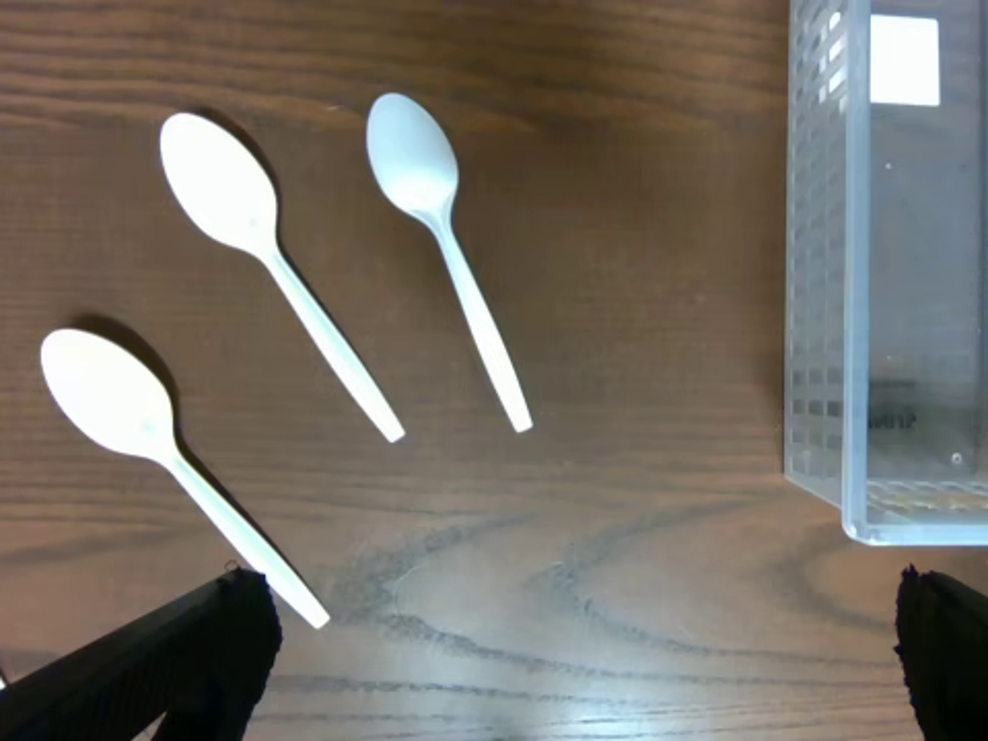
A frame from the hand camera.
Measured sideways from the fingers, the position of the white plastic spoon at (110, 394) is two hundred one millimetres left.
The white perforated basket at (982, 276) sits three hundred twenty-five millimetres from the gripper's fingertips.
The estimated depth of the white plastic spoon at (110, 394) from the camera is two hundred eighty-five millimetres.
